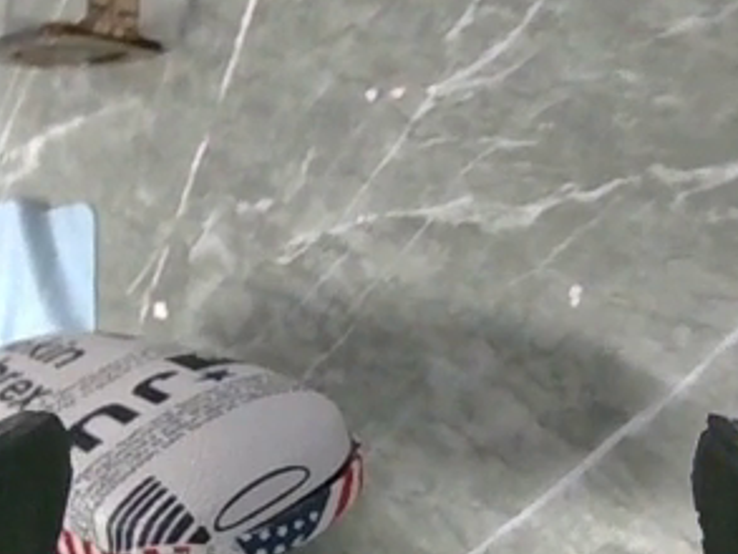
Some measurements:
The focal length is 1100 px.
Looking through the camera, the spot at (235, 275) is about 35.8 cm away.
The spot at (666, 237) lies at a distance from the spot at (185, 175) of about 19.4 cm.
In this image, the depth of the spot at (76, 268) is roughly 43.3 cm.
The direct distance between the spot at (76, 268) and the spot at (295, 472) works out to 23.3 cm.
